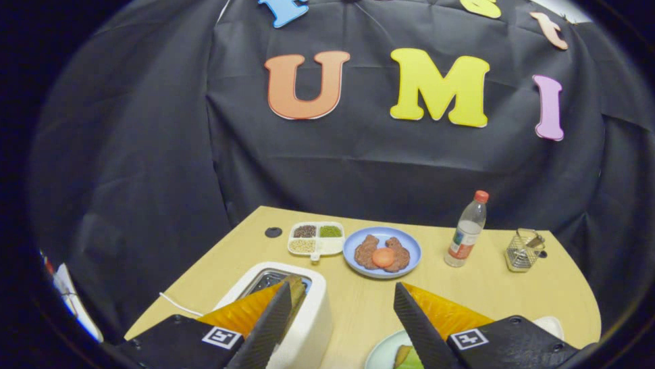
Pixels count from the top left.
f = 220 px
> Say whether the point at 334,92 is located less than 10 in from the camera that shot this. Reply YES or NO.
NO.
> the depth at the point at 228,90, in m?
0.711 m.
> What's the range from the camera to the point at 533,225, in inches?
25.2 in.
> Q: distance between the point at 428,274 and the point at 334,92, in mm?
712 mm.
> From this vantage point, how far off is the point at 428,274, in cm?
45.8 cm.
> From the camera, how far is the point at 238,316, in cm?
9.0 cm.
